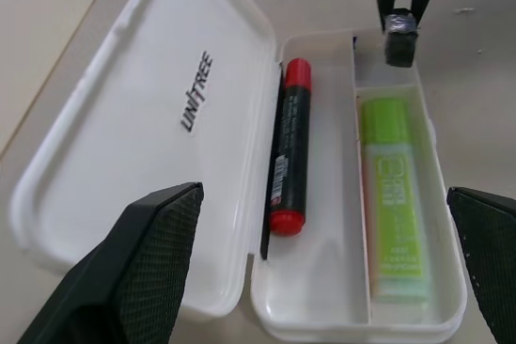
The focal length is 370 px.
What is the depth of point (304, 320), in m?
0.161
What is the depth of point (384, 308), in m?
0.159
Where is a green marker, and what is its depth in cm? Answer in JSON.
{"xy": [399, 278], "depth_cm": 15.9}
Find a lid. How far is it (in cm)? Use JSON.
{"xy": [170, 106], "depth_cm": 16.1}
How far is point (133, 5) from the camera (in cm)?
15.4
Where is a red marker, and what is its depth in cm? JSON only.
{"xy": [289, 188], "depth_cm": 18.5}
